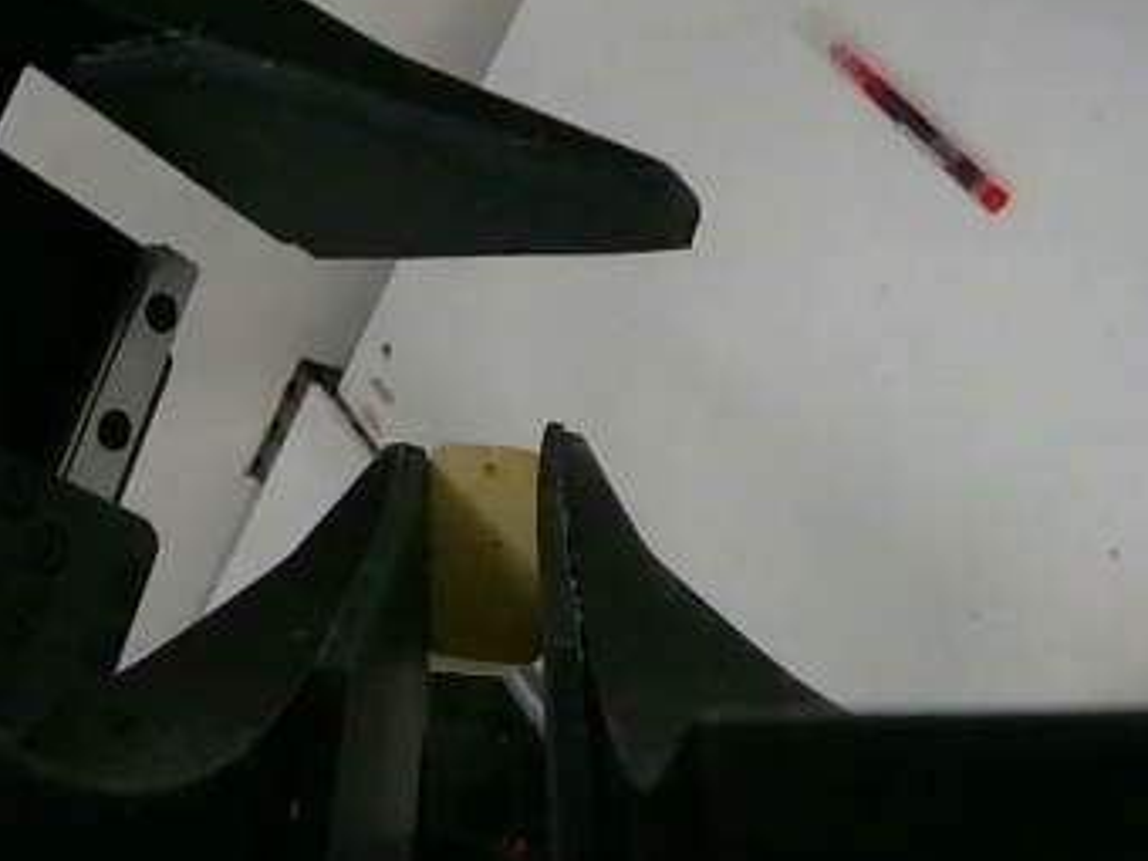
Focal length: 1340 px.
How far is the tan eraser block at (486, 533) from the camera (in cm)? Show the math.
Real size ≈ 2.3 cm
Opposite edges: (486, 447), (486, 673)
Apparent size = 673 - 447 = 226 px
Distance = focal length * real size / apparent size = 1340 * 2.3 / 226 = 13.6 cm
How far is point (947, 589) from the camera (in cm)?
48.1
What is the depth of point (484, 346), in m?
0.727
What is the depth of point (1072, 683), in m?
0.437
